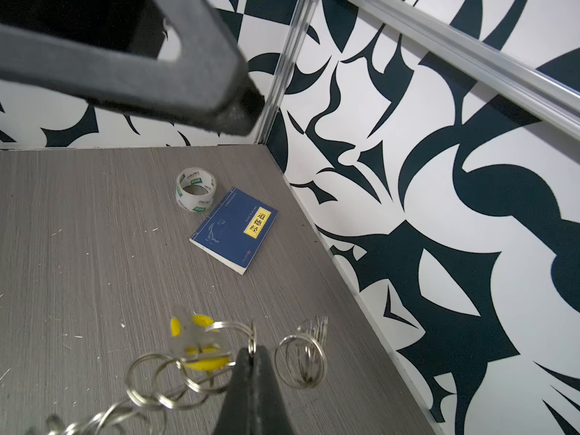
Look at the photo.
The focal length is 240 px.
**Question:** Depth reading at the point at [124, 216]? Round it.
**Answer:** 44 centimeters

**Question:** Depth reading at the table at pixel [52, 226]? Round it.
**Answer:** 38 centimeters

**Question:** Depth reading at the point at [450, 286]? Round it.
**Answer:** 46 centimeters

